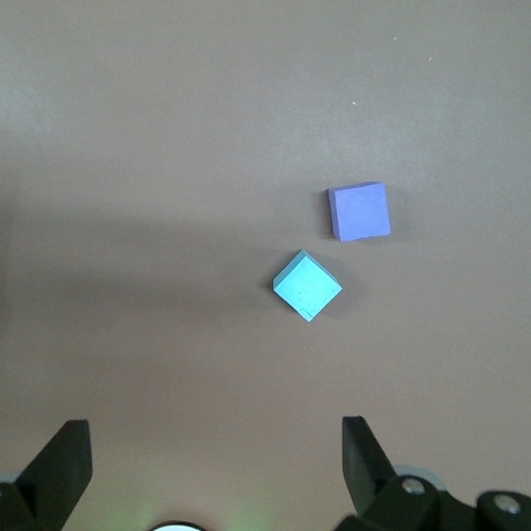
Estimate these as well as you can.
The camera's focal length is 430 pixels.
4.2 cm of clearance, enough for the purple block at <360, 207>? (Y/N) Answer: N
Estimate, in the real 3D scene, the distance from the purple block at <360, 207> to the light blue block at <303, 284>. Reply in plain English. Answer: The actual distance between the purple block at <360, 207> and the light blue block at <303, 284> is close to 11.4 cm.
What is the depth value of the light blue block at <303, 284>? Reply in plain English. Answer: Seen from the camera, the light blue block at <303, 284> lies at a depth of 52.4 cm.
